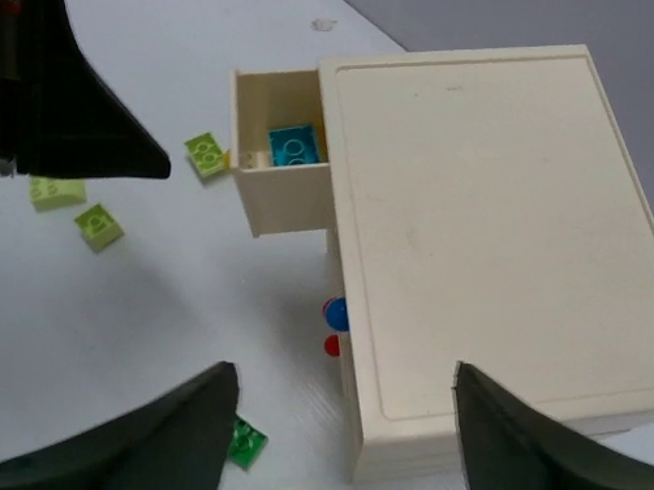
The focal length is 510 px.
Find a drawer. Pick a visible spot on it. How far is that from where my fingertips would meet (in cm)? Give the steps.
Where the fingertips would meet: pixel (346, 374), depth ≈ 14.9 cm
Drawer: pixel (284, 198), depth ≈ 30.4 cm
Ahead = object depth - fingertip depth = 30.4 - 14.9 = 15.5 cm
Right of the fingertips ≈ -4.3 cm
Down from the fingertips ≈ -8.8 cm
Total distance = √(ahead² + right² + down²) = √(15.5² + (-4.3)² + (-8.8)²) = 18.3 cm
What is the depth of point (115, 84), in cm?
59.4
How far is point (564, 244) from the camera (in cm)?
26.4
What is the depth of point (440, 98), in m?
0.297
